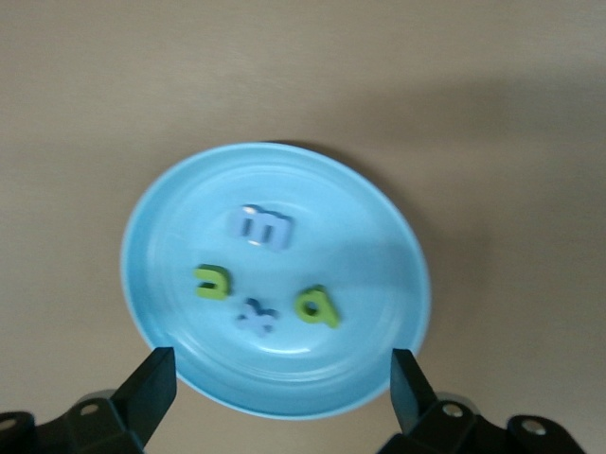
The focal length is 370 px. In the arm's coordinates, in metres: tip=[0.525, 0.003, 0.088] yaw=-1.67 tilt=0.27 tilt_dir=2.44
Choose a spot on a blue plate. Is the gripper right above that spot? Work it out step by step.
Blue plate: at (272, 265)
Spot straight below the gripper: (311, 282)
Gap right in the picture ≈ -0.026 m
Gap up in the picture ≈ 0.011 m
Picture right, in the arm's axes = (cos(yaw), sin(yaw)) = (cos(-1.67), sin(-1.67)) = (-0.099, -0.995)
Picture up, in the arm's axes = (-sin(yaw), cos(yaw)) = (0.995, -0.099)
Move = gap right × picture right + gap up × picture up = -0.026 × (-0.099, -0.995) + 0.011 × (0.995, -0.099) = (0.014, 0.025) m
Target = tip + move = (0.525, 0.003) + (0.014, 0.025) = (0.539, 0.028) m
Length of the move = √(0.014² + 0.025²) = 0.029 m
Lined up (within 0.02 m)? 0.029 ≥ 0.02, so no
